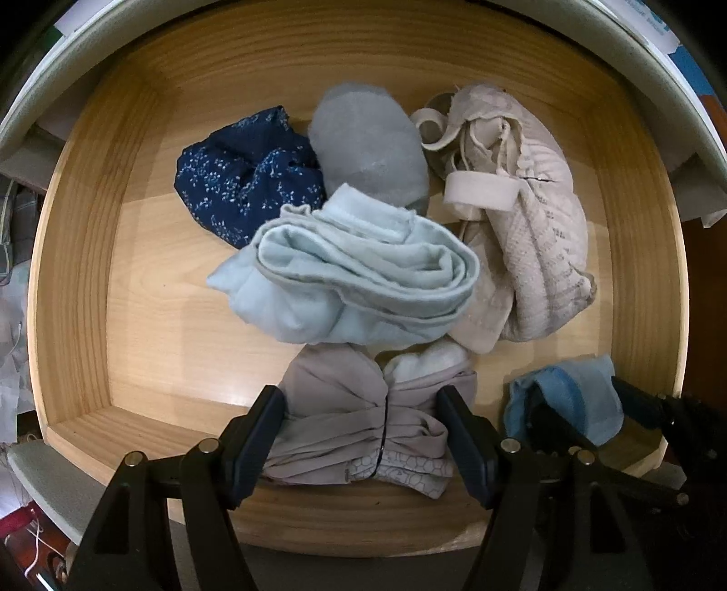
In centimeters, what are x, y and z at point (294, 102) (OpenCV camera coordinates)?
(-4.6, -14.7, 15.1)

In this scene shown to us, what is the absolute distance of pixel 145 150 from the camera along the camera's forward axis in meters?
0.150

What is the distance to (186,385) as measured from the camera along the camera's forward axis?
14.8 cm

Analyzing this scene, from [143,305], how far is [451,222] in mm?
204

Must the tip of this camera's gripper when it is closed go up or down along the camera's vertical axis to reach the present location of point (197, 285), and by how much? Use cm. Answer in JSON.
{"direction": "up", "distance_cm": 5.2}

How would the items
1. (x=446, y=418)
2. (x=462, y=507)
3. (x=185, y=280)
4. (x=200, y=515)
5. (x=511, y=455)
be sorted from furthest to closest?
(x=185, y=280)
(x=462, y=507)
(x=446, y=418)
(x=511, y=455)
(x=200, y=515)

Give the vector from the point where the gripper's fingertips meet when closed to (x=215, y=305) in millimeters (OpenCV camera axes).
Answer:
(-85, -39, 18)

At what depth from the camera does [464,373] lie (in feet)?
0.400

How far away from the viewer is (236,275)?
90 mm

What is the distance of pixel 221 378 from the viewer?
14.8 cm

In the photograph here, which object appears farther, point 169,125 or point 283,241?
point 169,125

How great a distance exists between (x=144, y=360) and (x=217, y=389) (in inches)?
2.47

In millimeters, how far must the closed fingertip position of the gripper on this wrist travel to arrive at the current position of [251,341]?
67

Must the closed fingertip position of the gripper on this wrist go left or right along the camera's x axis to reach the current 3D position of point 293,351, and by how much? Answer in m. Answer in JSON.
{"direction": "left", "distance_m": 0.036}

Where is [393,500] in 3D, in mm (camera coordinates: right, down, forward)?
(19, 105, 130)

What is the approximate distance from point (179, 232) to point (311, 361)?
4.95 inches

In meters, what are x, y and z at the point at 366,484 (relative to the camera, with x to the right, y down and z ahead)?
(0.004, 0.094, 0.132)

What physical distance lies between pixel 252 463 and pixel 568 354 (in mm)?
193

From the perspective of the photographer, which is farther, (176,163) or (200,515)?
(176,163)

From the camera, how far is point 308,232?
0.084 meters

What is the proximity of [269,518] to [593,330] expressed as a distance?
252 millimetres

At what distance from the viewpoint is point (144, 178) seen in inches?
5.88

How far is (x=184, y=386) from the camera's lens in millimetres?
147

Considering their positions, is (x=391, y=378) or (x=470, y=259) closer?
(x=470, y=259)

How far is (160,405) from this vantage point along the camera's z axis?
0.147m

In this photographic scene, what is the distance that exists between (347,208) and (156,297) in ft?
0.475

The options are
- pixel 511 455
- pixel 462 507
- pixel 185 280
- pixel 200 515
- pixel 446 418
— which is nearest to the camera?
pixel 200 515
